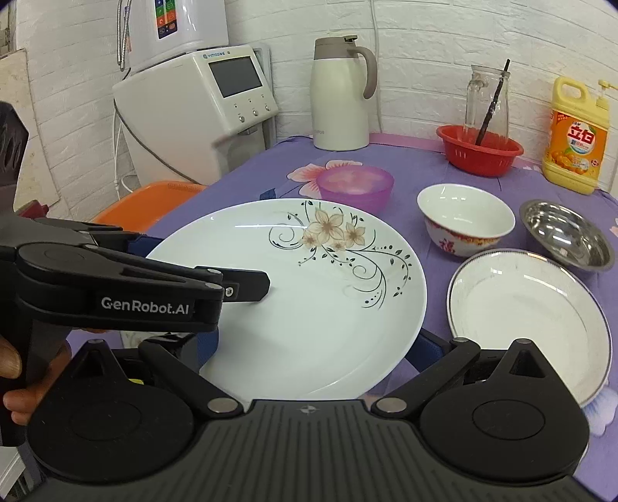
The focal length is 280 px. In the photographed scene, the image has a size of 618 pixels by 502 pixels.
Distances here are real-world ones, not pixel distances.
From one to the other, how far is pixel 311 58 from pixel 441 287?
634 mm

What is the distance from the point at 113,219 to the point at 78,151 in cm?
29.9

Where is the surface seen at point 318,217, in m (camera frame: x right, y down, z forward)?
(0.005, -0.021, 0.181)

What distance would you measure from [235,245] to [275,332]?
0.07 m

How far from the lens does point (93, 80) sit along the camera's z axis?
1.950 feet

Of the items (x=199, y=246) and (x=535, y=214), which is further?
(x=535, y=214)

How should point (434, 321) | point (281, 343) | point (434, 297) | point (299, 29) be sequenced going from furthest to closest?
point (299, 29) → point (434, 297) → point (434, 321) → point (281, 343)

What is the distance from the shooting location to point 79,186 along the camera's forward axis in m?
0.67

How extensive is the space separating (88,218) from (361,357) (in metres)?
0.97

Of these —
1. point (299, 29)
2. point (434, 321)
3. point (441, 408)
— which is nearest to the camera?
point (441, 408)

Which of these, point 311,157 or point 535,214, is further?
point 311,157

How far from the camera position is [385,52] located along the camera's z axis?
524 millimetres

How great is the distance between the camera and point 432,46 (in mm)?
469

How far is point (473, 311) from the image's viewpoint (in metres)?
0.21

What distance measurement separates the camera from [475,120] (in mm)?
424

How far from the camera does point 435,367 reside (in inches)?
2.79

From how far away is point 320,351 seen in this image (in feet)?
0.43

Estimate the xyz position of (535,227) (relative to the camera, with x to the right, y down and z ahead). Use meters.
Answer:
(0.275, -0.029, 0.271)

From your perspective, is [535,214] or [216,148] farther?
[216,148]

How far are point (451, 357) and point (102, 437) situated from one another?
0.09 m

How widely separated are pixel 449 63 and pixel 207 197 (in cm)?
57.4

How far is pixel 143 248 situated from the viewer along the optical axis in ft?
0.57

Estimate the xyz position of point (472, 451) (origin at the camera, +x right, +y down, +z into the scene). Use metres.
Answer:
(0.030, 0.037, 0.037)
